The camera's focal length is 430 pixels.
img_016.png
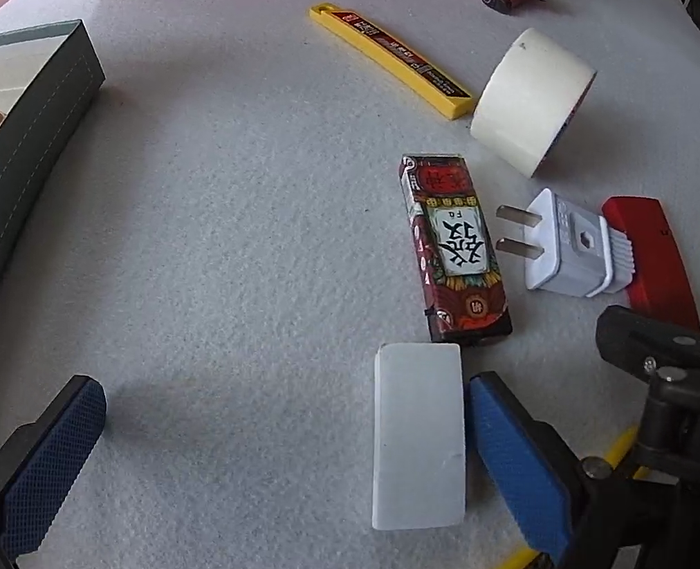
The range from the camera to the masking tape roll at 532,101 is 0.121 meters.
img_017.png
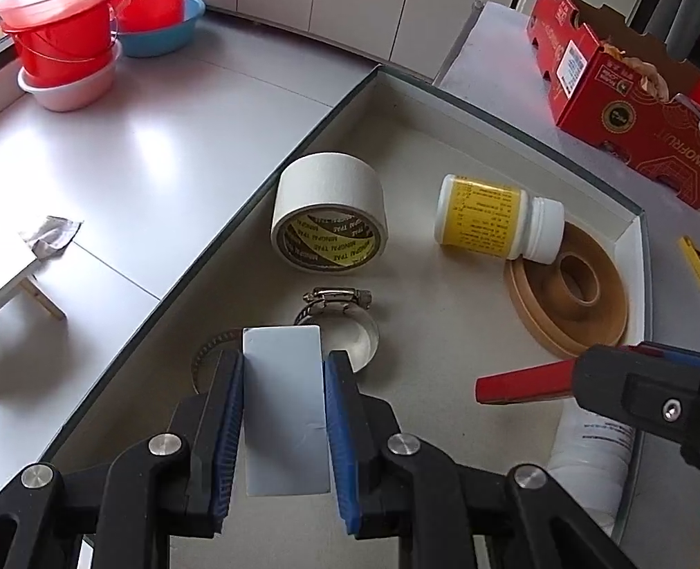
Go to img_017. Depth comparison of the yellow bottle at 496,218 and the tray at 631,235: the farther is the tray.
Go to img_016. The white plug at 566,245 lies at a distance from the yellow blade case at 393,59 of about 0.109 meters.
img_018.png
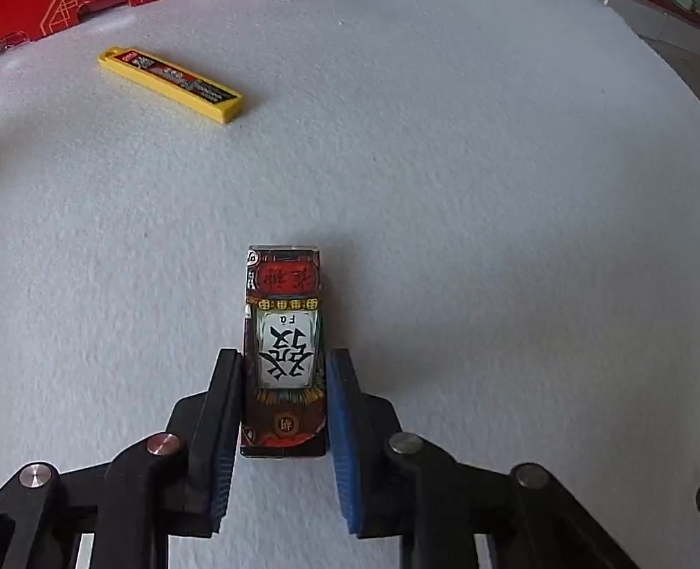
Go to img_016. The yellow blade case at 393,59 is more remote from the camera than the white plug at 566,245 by 0.046 meters.
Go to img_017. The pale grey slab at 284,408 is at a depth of 0.116 meters.
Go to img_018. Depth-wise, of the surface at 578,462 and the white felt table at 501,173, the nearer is the surface at 578,462.
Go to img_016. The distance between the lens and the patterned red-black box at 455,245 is 0.127 meters.
